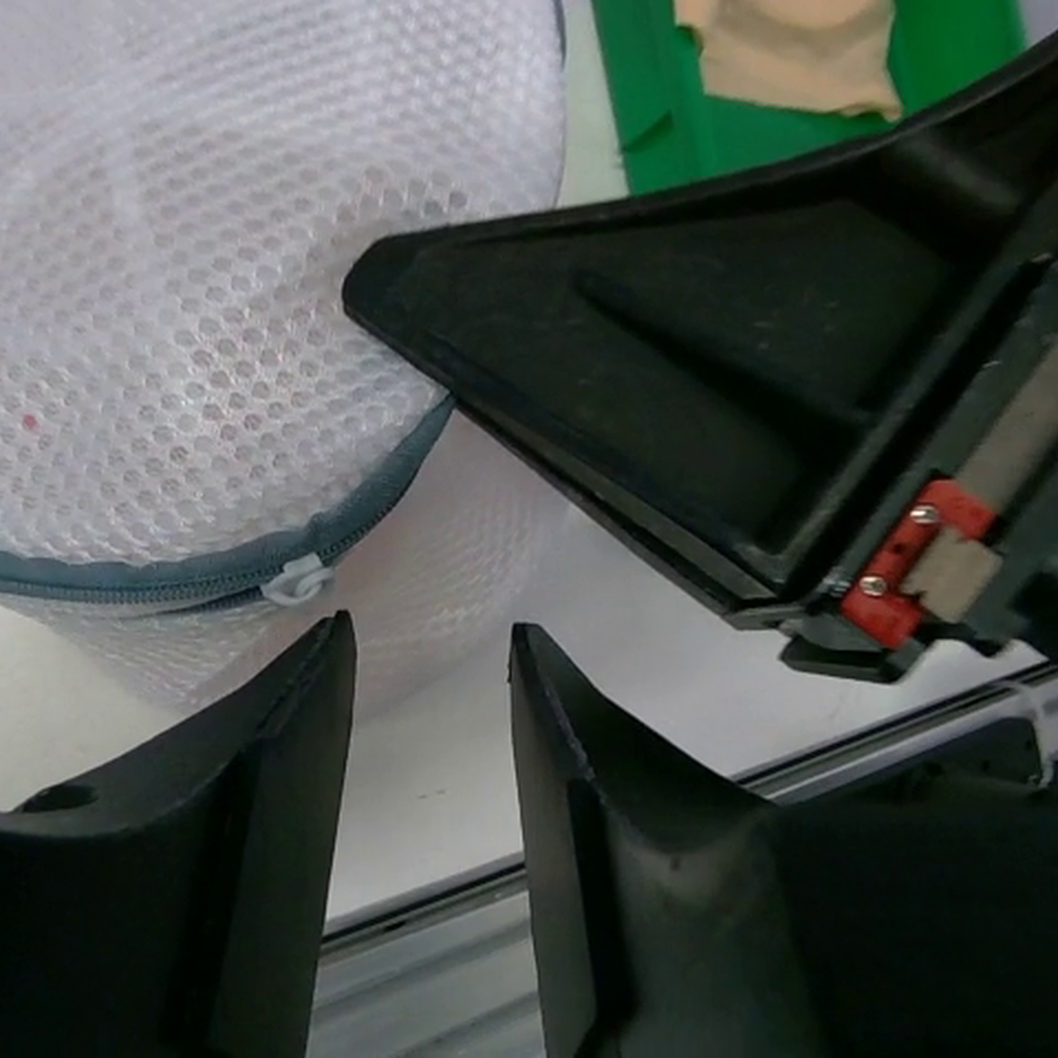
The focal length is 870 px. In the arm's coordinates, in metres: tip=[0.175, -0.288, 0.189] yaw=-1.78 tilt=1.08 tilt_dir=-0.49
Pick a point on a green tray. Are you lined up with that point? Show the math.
Green tray: pixel (679, 133)
Where the gripper would land if lowered straight down: (216, 639)
Error right in the image: about 0.169 m
Error up in the image: about 0.213 m
Image right, in the arm's axes = (cos(yaw), sin(yaw)) = (cos(-1.78), sin(-1.78)) = (-0.208, -0.978)
Image up, in the arm's axes = (-sin(yaw), cos(yaw)) = (0.978, -0.208)
Move = error right * image right + error up * image up = 0.169 * (-0.208, -0.978) + 0.213 * (0.978, -0.208) = (0.173, -0.210) m
Goal = tip + move = (0.175, -0.288) + (0.173, -0.210) = (0.348, -0.498) m
Length of the move = sqrt(0.173^2 + (-0.210)^2) = 0.272 m
Lined up (within 0.02 m)? 0.272 >= 0.02, so no
